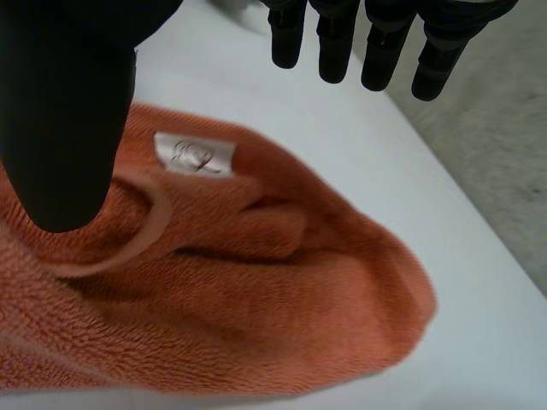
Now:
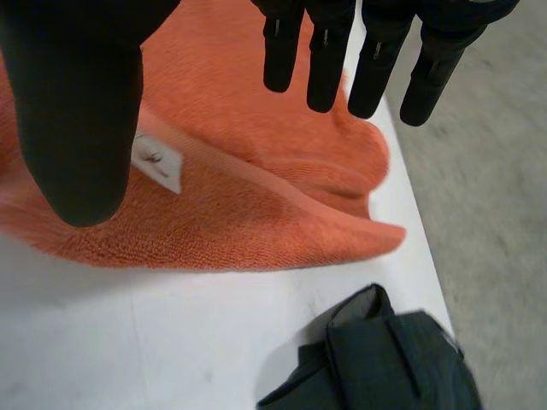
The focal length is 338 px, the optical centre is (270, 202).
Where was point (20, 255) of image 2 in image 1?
out of view
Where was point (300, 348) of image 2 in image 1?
out of view
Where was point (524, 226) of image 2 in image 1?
out of view
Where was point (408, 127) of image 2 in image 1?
[488, 196]
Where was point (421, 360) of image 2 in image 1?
out of view
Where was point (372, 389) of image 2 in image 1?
out of view
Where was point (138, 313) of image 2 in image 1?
out of view
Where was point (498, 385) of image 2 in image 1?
out of view
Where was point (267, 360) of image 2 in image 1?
out of view
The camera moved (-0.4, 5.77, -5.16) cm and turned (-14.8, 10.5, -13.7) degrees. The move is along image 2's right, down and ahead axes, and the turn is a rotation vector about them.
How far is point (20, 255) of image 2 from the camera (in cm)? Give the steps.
Match in image 1: out of view, so can't triangulate
Depth by eye: about 14.8 cm
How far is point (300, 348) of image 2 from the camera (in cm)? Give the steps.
Match in image 1: out of view, so can't triangulate
Depth by eye: about 26.5 cm
